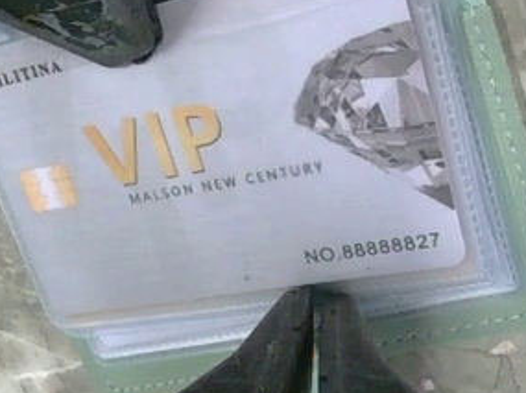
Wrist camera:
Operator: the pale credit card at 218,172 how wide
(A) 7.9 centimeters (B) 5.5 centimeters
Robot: B
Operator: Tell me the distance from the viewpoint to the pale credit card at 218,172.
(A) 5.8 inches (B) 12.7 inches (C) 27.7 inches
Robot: A
